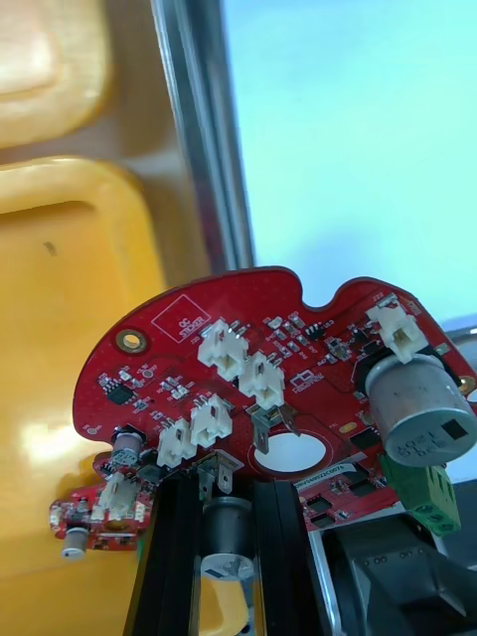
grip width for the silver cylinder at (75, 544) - 16 mm
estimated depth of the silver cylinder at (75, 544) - 268 mm
